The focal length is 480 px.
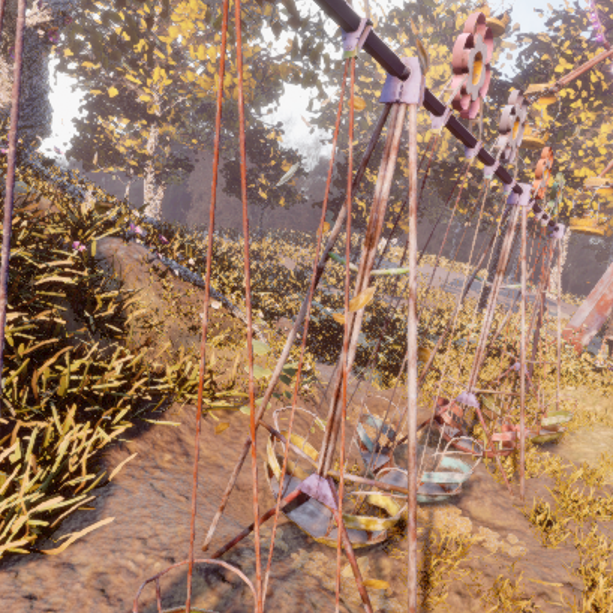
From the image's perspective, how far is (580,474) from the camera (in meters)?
10.7

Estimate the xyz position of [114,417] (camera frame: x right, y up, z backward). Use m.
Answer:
(-3.56, -2.07, -8.88)

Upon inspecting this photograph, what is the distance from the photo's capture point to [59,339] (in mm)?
8494

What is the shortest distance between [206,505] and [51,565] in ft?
8.96

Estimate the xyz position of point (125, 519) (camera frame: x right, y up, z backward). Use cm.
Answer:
(-257, -302, -674)

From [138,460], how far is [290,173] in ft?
21.7

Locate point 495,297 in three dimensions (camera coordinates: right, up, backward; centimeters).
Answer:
(395, 18, -1001)

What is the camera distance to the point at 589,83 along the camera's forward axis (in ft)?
104

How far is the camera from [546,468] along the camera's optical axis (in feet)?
36.7

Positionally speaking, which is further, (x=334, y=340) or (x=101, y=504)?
(x=334, y=340)

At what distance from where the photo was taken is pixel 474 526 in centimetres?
909

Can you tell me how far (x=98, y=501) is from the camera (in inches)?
278

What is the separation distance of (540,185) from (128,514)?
1040cm

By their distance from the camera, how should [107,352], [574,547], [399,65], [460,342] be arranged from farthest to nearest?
[460,342], [107,352], [574,547], [399,65]

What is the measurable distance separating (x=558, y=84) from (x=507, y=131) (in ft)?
58.5

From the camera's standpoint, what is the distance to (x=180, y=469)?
29.0ft

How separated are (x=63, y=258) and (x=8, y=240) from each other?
8454 mm

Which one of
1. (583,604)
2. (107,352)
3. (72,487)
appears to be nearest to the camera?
(583,604)

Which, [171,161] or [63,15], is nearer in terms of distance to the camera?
[63,15]

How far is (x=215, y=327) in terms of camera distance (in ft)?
43.5

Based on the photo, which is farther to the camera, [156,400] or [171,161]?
[171,161]

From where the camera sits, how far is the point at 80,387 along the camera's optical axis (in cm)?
807

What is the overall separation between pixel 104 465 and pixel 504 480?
7860mm
